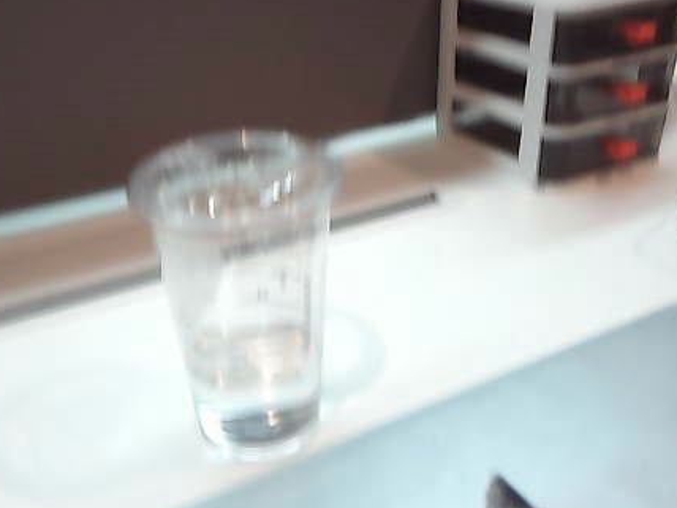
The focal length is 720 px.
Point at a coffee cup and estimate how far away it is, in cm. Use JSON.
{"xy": [238, 290], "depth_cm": 30.1}
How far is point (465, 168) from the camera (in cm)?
65.3
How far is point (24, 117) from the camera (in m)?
0.56
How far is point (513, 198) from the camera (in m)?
0.59
